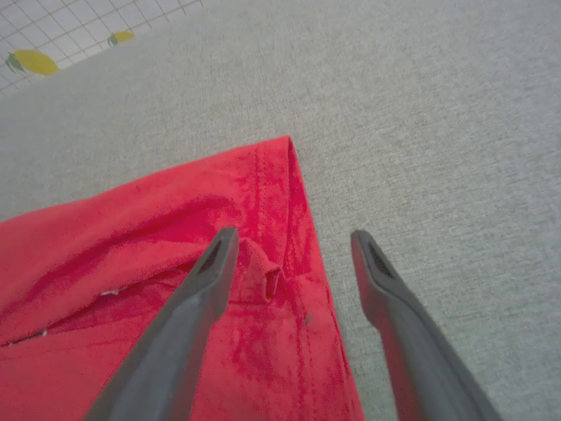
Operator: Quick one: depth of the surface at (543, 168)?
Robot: Around 128mm.
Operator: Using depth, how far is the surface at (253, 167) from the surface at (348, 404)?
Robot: Close to 111mm.
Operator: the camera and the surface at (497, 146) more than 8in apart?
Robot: no
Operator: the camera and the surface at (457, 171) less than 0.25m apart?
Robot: yes
